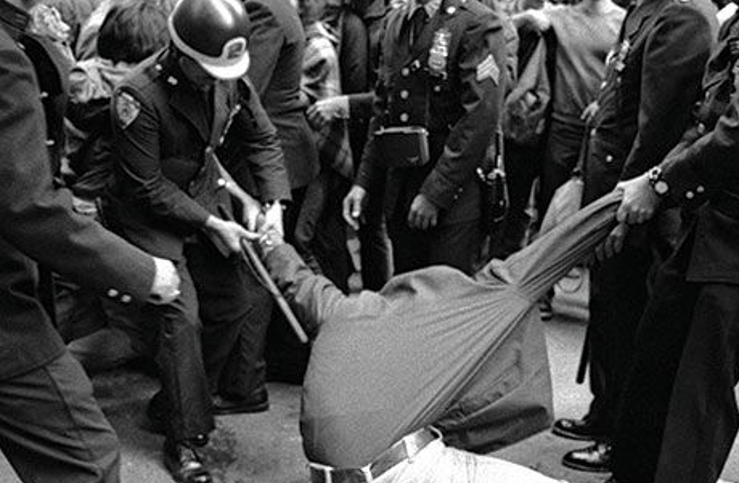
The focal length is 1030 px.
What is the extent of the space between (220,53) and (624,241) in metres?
1.62

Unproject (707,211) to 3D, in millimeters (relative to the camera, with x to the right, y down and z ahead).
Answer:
(1005, -91, 3037)

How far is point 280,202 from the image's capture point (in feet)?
15.2

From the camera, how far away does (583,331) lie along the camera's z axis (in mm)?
6014

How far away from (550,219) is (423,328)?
1.22m

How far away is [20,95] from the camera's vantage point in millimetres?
2323

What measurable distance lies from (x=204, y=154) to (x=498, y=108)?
1246mm

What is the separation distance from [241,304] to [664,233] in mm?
1771

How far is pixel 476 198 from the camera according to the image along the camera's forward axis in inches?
177

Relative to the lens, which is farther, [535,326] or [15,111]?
[535,326]

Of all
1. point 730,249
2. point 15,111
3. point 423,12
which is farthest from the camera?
point 423,12

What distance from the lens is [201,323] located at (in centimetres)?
439

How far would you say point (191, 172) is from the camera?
4.03m

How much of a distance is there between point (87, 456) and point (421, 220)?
2157mm

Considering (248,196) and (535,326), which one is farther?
(248,196)

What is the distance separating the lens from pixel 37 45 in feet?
10.3

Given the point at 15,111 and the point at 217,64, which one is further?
the point at 217,64

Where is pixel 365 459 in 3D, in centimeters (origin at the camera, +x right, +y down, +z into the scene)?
(-1, 60, 282)

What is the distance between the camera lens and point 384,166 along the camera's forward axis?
466 cm

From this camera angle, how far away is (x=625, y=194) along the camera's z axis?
3.08 metres

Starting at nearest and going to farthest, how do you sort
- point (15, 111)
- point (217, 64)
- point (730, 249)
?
point (15, 111) < point (730, 249) < point (217, 64)

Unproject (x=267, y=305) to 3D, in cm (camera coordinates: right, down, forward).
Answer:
(-46, 29, 461)

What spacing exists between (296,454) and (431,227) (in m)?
1.13
